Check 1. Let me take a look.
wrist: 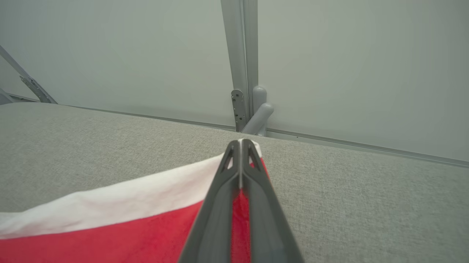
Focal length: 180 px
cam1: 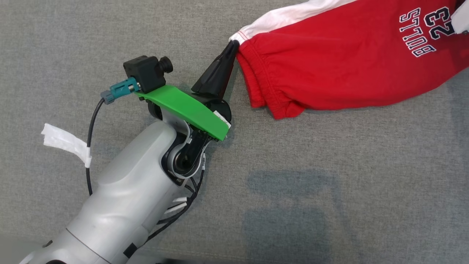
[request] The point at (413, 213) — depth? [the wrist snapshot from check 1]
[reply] 0.156 m
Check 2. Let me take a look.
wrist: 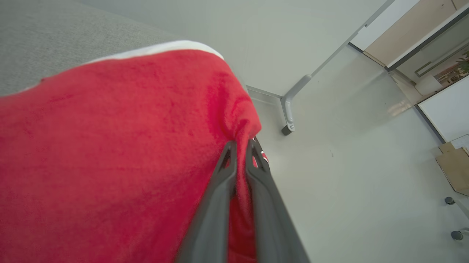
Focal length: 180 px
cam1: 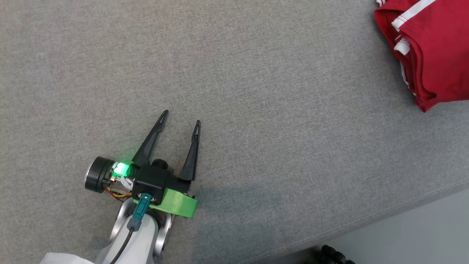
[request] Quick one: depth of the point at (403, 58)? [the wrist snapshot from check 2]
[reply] 3.043 m
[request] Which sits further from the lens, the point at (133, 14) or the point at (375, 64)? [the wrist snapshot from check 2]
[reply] the point at (375, 64)
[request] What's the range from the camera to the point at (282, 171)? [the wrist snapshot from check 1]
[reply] 0.198 m
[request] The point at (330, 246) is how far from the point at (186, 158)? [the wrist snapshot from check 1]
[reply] 0.167 m
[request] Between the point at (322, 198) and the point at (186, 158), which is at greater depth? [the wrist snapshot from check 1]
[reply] the point at (186, 158)
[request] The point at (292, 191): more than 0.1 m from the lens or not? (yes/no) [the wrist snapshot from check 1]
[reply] yes
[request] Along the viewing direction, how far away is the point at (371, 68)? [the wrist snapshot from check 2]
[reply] 2.832 m
